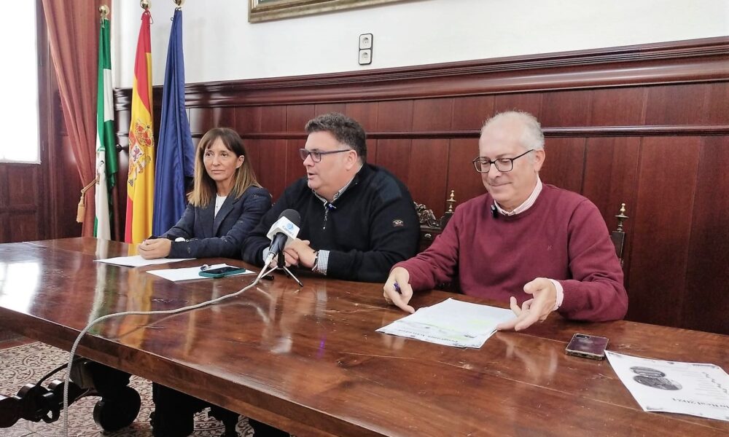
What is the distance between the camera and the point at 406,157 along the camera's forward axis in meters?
2.44

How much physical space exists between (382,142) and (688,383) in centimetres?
189

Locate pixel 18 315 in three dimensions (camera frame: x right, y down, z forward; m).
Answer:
(-0.80, 0.23, 1.13)

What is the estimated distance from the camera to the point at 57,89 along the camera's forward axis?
11.4ft

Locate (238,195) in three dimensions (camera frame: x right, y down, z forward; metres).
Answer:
(-0.61, -0.11, 2.36)

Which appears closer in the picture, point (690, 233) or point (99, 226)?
point (690, 233)

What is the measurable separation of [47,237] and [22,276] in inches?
95.7

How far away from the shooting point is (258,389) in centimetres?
74

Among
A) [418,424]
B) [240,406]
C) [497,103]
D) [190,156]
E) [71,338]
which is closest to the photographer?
[418,424]

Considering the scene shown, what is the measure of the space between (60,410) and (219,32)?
2.32 meters

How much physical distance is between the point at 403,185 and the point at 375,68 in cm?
82

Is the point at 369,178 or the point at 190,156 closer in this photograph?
the point at 369,178

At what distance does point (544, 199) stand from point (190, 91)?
2.53 meters

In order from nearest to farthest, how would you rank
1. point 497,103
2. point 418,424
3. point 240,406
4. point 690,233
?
1. point 418,424
2. point 240,406
3. point 690,233
4. point 497,103

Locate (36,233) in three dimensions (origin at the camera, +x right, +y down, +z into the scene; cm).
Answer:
(-235, 11, 349)

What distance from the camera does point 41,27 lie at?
3342 millimetres

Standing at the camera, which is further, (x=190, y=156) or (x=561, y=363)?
(x=190, y=156)

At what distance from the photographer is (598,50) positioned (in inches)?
75.8

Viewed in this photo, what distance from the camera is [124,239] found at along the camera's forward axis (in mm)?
3582

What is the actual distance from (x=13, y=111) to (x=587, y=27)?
3496 mm

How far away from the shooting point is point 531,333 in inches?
41.1

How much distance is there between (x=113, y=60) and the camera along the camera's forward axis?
12.1 feet

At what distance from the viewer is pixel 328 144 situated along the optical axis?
194cm
